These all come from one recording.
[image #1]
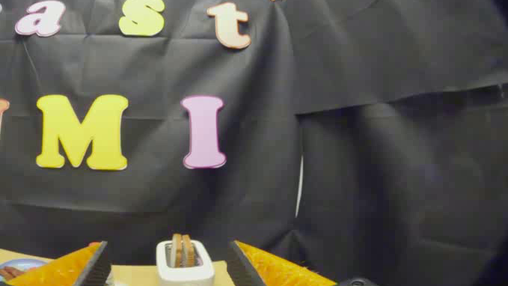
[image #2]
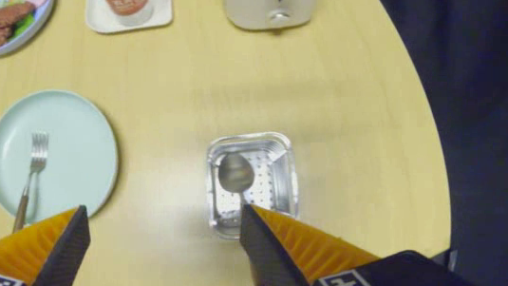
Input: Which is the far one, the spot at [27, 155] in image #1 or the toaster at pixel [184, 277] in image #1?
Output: Of the spot at [27, 155] in image #1 and the toaster at pixel [184, 277] in image #1, the more remote from the camera is the spot at [27, 155] in image #1.
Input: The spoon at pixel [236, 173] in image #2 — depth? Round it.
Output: From where the picture was taken, the spoon at pixel [236, 173] in image #2 is about 33 cm away.
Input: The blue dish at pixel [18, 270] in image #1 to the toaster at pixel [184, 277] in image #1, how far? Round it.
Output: A straight line from the blue dish at pixel [18, 270] in image #1 to the toaster at pixel [184, 277] in image #1 would be 51 cm long.
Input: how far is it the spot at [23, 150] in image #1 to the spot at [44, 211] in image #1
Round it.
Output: The Euclidean distance from the spot at [23, 150] in image #1 to the spot at [44, 211] in image #1 measures 27 cm.
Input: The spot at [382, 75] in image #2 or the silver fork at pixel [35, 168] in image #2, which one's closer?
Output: In the depth comparison of the silver fork at pixel [35, 168] in image #2 and the spot at [382, 75] in image #2, the closer one is the silver fork at pixel [35, 168] in image #2.
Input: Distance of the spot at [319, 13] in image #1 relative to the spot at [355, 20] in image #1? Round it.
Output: Straight-line distance, the spot at [355, 20] in image #1 to the spot at [319, 13] in image #1: 21 cm.
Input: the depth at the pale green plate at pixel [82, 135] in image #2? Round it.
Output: The pale green plate at pixel [82, 135] in image #2 appears at a camera distance of 34 cm.
